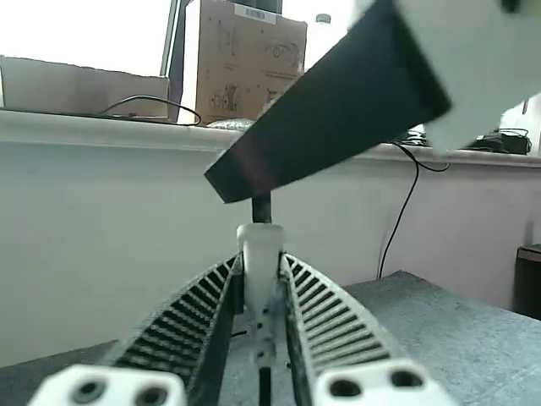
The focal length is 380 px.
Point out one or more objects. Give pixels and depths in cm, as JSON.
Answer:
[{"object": "white two-prong plug", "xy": [259, 245], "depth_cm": 13.0}]

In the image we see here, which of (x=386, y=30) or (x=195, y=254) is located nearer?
(x=386, y=30)

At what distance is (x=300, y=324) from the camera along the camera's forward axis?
3.70 inches

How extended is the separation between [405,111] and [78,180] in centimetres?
42.3

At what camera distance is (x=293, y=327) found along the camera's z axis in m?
0.10

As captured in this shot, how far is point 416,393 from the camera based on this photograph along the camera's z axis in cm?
7.0

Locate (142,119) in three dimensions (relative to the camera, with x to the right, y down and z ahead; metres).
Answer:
(-0.144, -0.094, 0.430)

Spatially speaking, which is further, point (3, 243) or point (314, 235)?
point (314, 235)

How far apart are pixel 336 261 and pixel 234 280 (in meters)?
0.58

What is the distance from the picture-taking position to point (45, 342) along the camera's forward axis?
430mm

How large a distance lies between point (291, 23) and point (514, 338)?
0.53 metres

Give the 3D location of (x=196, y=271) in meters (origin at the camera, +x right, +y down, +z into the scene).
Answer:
(-0.102, 0.093, 0.526)

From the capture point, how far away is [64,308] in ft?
1.44

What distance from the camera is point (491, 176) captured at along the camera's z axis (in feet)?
2.96

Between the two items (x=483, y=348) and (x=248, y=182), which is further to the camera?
(x=483, y=348)

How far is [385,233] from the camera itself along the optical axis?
0.74m

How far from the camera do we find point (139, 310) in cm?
49.0
